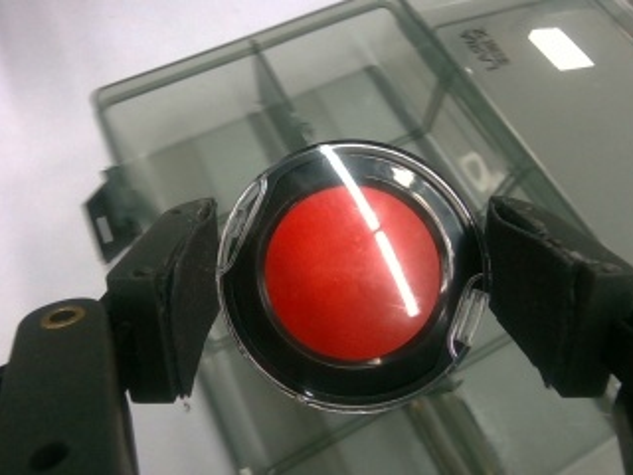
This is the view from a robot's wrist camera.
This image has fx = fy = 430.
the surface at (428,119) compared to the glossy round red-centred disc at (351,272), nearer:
The glossy round red-centred disc at (351,272).
